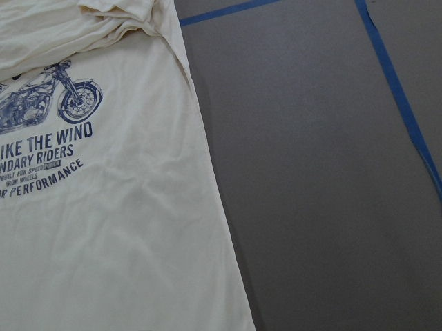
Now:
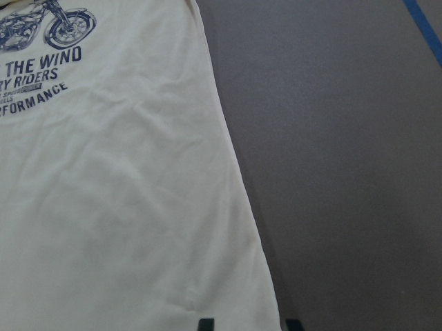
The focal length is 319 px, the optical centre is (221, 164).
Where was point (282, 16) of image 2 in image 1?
[270, 88]
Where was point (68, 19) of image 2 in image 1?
[76, 91]
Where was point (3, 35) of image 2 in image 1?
[20, 108]
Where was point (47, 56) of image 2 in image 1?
[62, 131]
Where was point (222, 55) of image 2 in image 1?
[216, 131]
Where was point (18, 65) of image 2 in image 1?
[38, 141]
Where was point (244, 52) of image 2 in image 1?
[235, 127]
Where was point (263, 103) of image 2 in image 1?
[252, 181]
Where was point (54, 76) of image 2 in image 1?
[71, 153]
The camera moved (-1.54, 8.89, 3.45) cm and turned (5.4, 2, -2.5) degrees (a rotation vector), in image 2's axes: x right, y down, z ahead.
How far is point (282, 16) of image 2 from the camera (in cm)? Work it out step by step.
Same point in image 1: (270, 88)
Lens distortion: small
Corrected for the turn = (270, 88) rotated by (-5.4, -2, 2.5) degrees = (260, 121)
Parallax in y = 121 - 16 = 105 px
Pixels from centre = 121 - 164 = -43 px
Depth = (focal length × move down - pixels from centre × move ahead) / parallax = (319 × 8.89 - (-43) × 3.45) / 105 = (2835.91 - (-148.35)) / 105 = 2984.26 / 105 = 28.4 cm
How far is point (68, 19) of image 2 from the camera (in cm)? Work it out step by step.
Same point in image 1: (76, 91)
Lens distortion: small
Corrected for the turn = (76, 91) rotated by (-5.4, -2, 2.5) degrees = (68, 115)
Parallax in y = 115 - 19 = 96 px
Pixels from centre = 115 - 164 = -49 px
Depth = (focal length × move down - pixels from centre × move ahead) / parallax = (319 × 8.89 - (-49) × 3.45) / 96 = (2835.91 - (-169.05)) / 96 = 3004.96 / 96 = 31.3 cm
